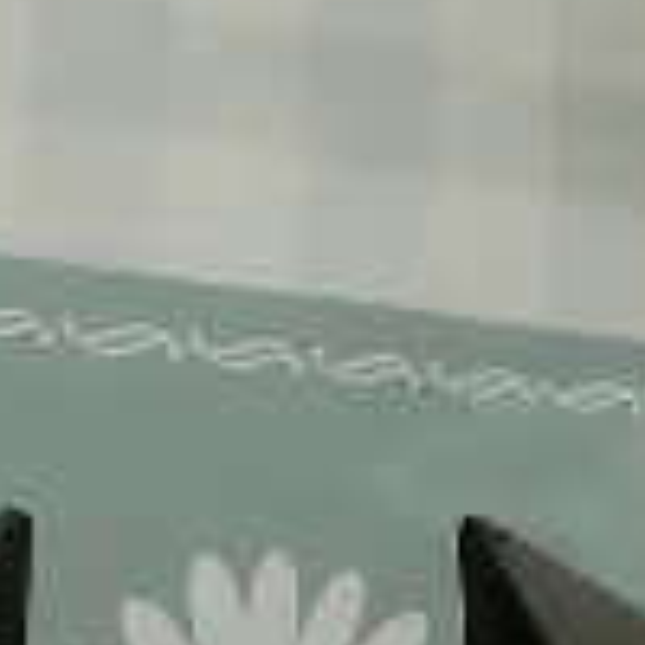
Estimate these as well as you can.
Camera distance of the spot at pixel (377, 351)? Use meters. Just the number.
0.428
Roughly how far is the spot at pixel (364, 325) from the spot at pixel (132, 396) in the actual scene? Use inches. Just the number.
2.7
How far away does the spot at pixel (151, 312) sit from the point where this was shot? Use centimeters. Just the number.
40.9
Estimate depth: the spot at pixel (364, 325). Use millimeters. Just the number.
429
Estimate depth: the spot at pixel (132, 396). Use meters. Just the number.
0.403
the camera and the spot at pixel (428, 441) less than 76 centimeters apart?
yes
